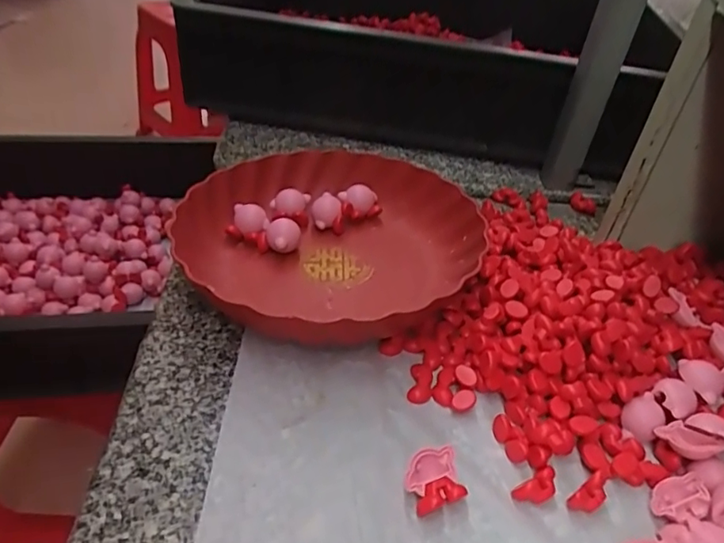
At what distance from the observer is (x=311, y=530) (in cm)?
30.4

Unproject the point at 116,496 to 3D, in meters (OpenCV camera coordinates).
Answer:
(-0.138, 0.126, 0.309)

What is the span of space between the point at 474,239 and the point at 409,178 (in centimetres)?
10.3

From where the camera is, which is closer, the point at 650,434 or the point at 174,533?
the point at 174,533

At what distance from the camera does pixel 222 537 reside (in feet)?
0.97

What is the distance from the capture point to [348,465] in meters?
0.33

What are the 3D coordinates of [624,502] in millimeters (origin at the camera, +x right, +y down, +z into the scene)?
(161, 142, 338)

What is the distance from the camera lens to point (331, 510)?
1.028 feet

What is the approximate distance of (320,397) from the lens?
0.37m

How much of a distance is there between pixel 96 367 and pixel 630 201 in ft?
1.79

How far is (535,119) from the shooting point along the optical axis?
2.284 feet

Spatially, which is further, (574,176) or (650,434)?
(574,176)

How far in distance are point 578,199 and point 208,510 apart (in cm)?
46.9

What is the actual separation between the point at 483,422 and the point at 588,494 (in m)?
0.08

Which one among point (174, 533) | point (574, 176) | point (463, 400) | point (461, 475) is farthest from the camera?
point (574, 176)

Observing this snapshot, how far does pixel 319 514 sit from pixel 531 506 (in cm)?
12.6

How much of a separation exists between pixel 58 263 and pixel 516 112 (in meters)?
0.64

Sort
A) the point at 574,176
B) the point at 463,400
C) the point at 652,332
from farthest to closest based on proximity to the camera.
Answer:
the point at 574,176 → the point at 652,332 → the point at 463,400

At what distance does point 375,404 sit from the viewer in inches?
14.53

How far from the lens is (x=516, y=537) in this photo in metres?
0.31

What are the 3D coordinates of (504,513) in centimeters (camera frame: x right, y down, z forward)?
(8.4, 14.2, 32.4)

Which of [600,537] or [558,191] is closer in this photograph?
[600,537]

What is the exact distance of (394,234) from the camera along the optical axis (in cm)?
51.8
